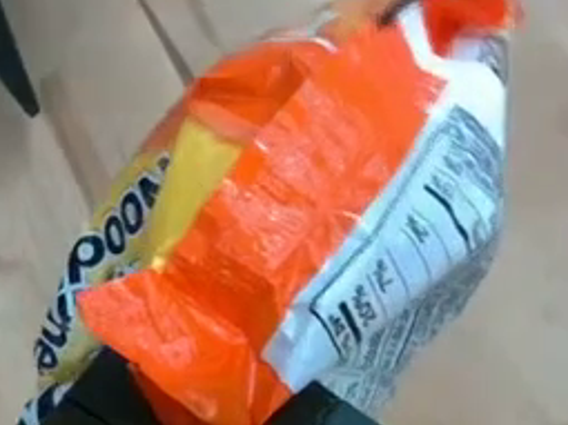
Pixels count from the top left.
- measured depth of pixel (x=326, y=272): 8.2 centimeters
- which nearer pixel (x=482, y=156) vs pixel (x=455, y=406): pixel (x=482, y=156)
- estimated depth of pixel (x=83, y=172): 21.5 centimeters
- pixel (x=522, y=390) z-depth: 18.9 centimeters
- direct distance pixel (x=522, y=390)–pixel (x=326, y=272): 12.4 centimeters
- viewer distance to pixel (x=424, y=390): 19.2 centimeters
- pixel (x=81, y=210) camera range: 21.4 centimeters
